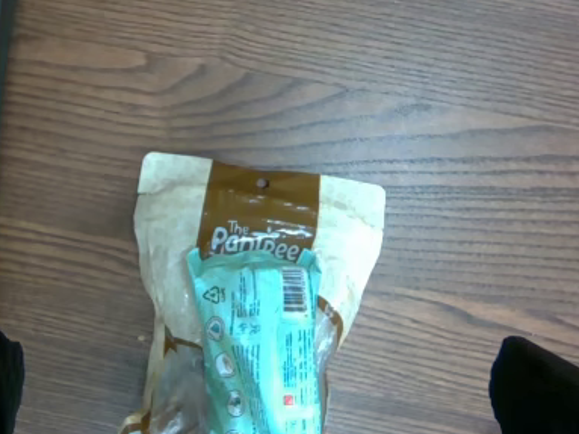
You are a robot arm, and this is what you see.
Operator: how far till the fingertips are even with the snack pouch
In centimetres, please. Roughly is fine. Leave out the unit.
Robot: 18
